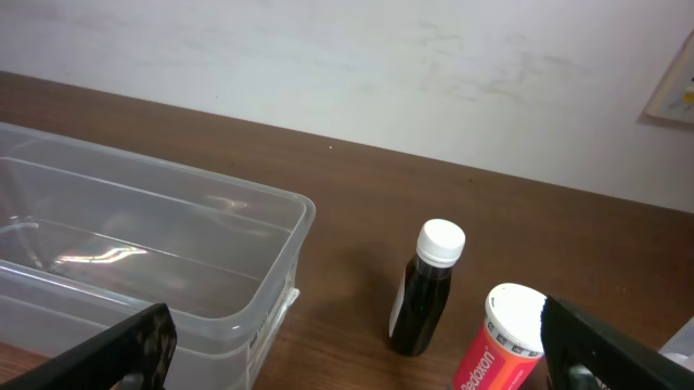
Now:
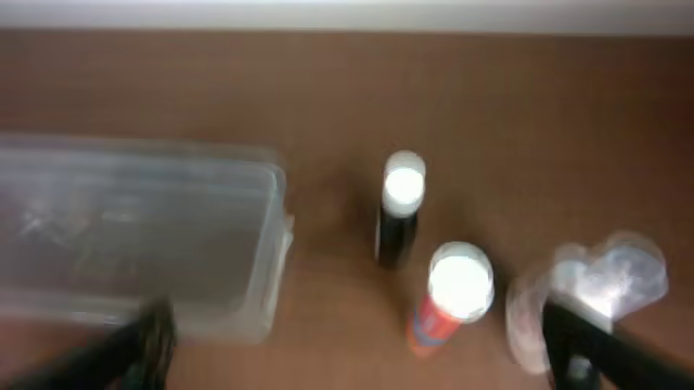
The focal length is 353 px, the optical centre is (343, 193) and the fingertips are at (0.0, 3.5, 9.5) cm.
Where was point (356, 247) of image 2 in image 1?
[365, 327]
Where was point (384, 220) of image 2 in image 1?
[414, 276]
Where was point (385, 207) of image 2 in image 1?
[420, 254]
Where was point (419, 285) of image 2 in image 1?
[435, 374]
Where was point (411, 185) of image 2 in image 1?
[452, 234]
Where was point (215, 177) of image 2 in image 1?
[240, 202]
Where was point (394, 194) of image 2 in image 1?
[432, 238]
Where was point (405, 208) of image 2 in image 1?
[444, 254]
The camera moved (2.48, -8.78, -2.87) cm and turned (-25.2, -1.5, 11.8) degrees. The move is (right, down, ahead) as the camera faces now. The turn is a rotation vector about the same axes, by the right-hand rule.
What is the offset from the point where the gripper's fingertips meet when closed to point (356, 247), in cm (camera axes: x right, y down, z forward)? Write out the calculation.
Same point in image 1: (365, 327)
Lens distortion: small
With the camera's turn undone = (365, 327) rotated by (25.2, 1.5, -11.8) degrees = (383, 159)
Parallax in y = 159 - 247 = -88 px
Pixels from centre = 159 - 193 = -34 px
Depth = (focal length * move down - pixels from centre * move ahead) / parallax = (353 * (-8.78) - (-34) * (-2.87)) / (-88) = (-3099.34 - 97.58) / (-88) = -3196.92 / (-88) = 36.3 cm
Right of the camera = (x - centre x) * depth / focal length = (356 - 343) * 36.3 / 353 = 1.3 cm
Down from the camera = (y - centre y) * depth / focal length = (247 - 193) * 36.3 / 353 = 5.6 cm
Offset = (right, down, depth) - fingertips = (1.3, 5.6, 36.3) - (0.0, 3.5, 9.5) = (1.3, 2.1, 26.8) cm
Between the fingers? no
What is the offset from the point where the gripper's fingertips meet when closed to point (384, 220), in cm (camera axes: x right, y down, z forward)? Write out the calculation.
Same point in image 1: (414, 276)
Lens distortion: small
With the camera's turn undone = (414, 276) rotated by (25.2, 1.5, -11.8) degrees = (423, 102)
Parallax in y = 102 - 220 = -118 px
Pixels from centre = 102 - 193 = -91 px
Depth = (focal length * move down - pixels from centre * move ahead) / parallax = (353 * (-8.78) - (-91) * (-2.87)) / (-118) = (-3099.34 - 261.17) / (-118) = -3360.51 / (-118) = 28.5 cm
Right of the camera = (x - centre x) * depth / focal length = (384 - 343) * 28.5 / 353 = 3.3 cm
Down from the camera = (y - centre y) * depth / focal length = (220 - 193) * 28.5 / 353 = 2.2 cm
Offset = (right, down, depth) - fingertips = (3.3, 2.2, 28.5) - (0.0, 3.5, 9.5) = (3.3, -1.3, 19.0) cm
Between the fingers? no
